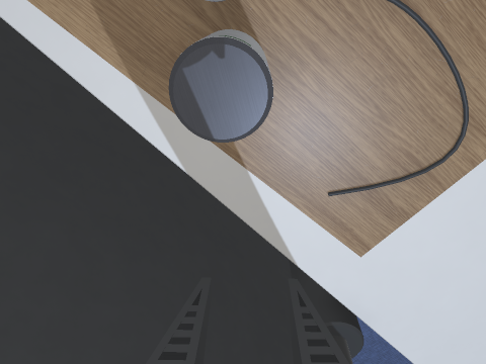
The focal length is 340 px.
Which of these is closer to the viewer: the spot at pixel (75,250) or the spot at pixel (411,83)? spot at pixel (411,83)
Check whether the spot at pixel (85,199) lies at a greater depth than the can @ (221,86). yes
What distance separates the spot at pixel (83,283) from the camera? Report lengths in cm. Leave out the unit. 59.2
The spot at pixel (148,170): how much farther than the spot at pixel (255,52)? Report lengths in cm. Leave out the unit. 76.5
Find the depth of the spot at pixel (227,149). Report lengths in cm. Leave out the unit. 37.2
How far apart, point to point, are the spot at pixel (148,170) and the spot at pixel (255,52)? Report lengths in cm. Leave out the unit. 81.7
